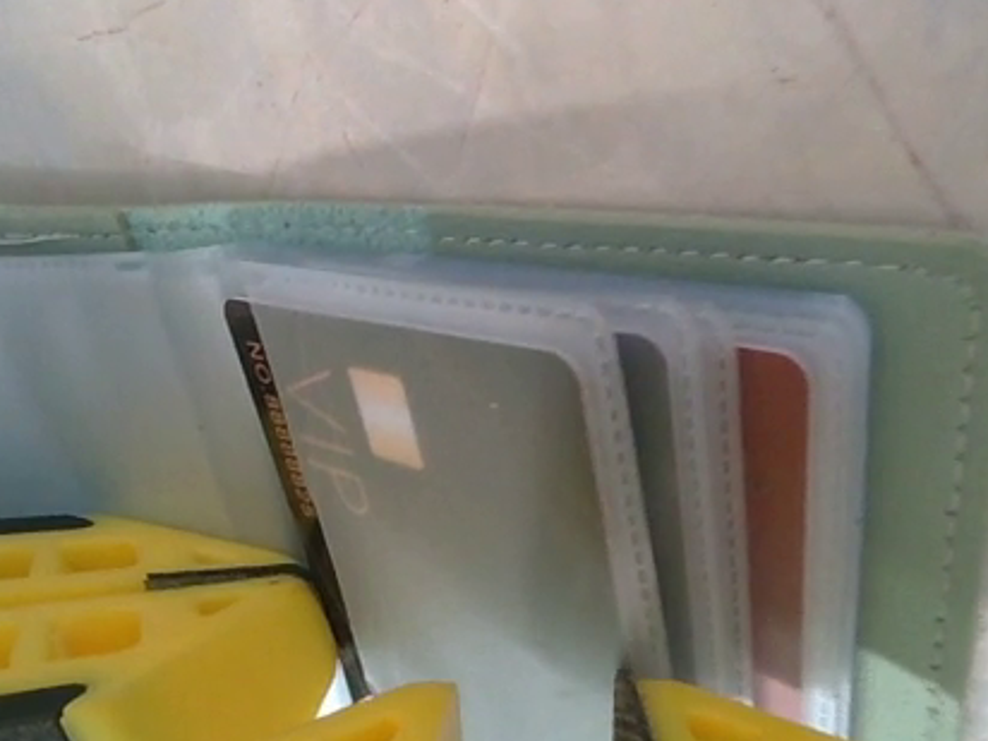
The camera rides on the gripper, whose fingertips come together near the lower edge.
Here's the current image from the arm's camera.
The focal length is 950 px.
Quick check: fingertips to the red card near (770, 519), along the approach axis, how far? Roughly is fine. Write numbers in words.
twelve millimetres

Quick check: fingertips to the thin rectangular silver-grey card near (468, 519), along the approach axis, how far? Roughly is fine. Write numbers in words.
nineteen millimetres

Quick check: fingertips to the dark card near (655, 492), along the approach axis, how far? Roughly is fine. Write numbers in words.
twelve millimetres

